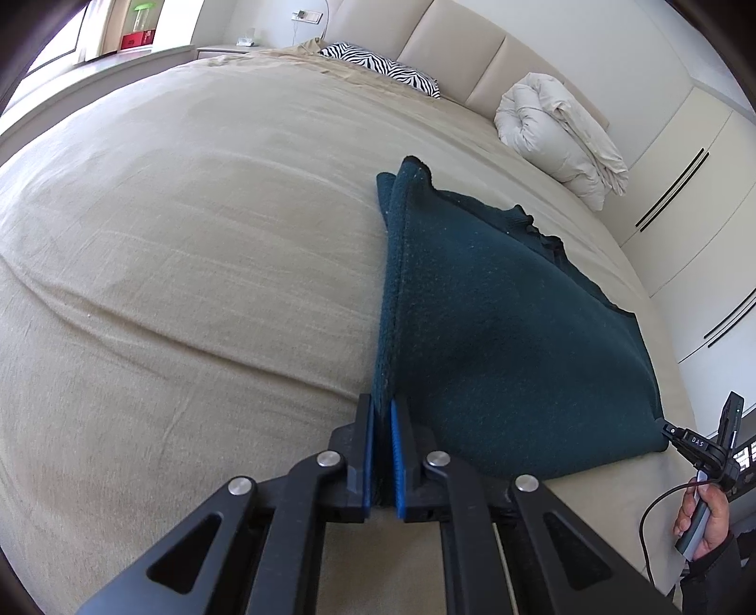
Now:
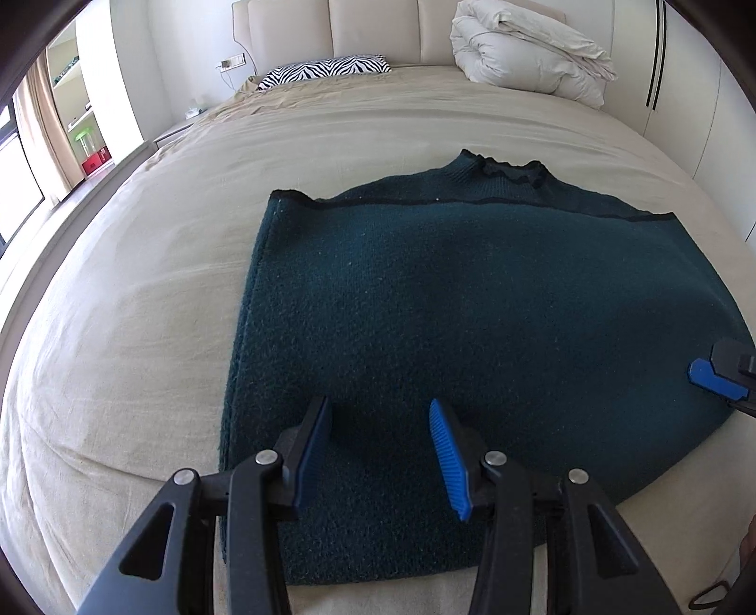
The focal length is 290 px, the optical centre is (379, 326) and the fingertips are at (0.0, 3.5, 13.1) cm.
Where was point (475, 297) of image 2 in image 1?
[535, 308]
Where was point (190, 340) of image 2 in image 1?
[313, 236]
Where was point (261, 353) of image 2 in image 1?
[421, 283]
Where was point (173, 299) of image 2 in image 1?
[289, 189]
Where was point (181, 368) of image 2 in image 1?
[304, 256]
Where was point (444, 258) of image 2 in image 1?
[522, 275]
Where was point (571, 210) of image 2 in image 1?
[575, 281]
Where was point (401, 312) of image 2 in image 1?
[508, 296]
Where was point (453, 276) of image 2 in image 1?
[524, 289]
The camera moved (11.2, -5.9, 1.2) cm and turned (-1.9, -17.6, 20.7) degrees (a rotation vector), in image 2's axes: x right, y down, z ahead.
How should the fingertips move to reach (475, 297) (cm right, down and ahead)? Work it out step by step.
Match in image 1: (535, 308)
Lens distortion: too large to triangulate
Depth by eye ~ 15.2 cm
Right of the camera ~ 5.3 cm
Down from the camera ~ -1.6 cm
From the fingertips = (right, down, depth) - fingertips = (5.3, -1.6, 15.2) - (0.0, 3.5, 13.1) = (5.3, -5.1, 2.1) cm
Between the fingers? no
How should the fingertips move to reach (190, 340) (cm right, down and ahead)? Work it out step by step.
Match in image 1: (313, 236)
Lens distortion: too large to triangulate
Depth by eye ~ 15.2 cm
Right of the camera ~ -11.7 cm
Down from the camera ~ 0.9 cm
From the fingertips = (right, down, depth) - fingertips = (-11.7, 0.9, 15.2) - (0.0, 3.5, 13.1) = (-11.7, -2.6, 2.1) cm
Between the fingers? no
